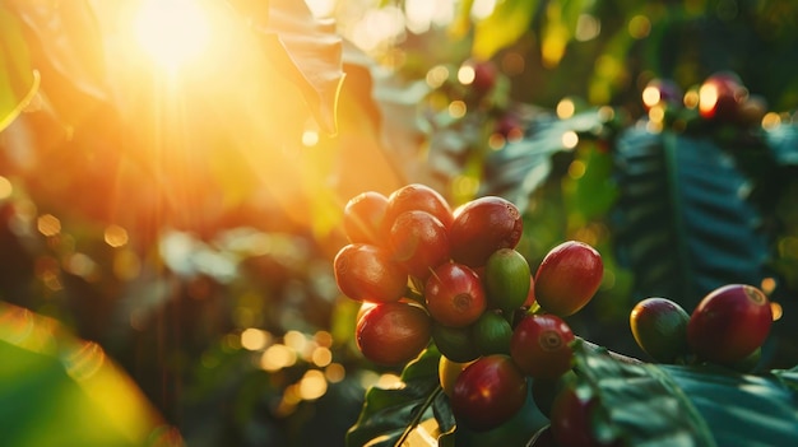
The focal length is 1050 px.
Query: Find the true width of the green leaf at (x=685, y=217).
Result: about 52 mm
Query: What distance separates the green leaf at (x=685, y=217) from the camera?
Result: about 307 mm
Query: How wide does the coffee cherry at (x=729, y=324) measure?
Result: about 13 mm
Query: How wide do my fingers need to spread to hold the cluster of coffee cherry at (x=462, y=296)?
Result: about 48 mm
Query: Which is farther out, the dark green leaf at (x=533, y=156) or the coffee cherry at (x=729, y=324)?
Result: the dark green leaf
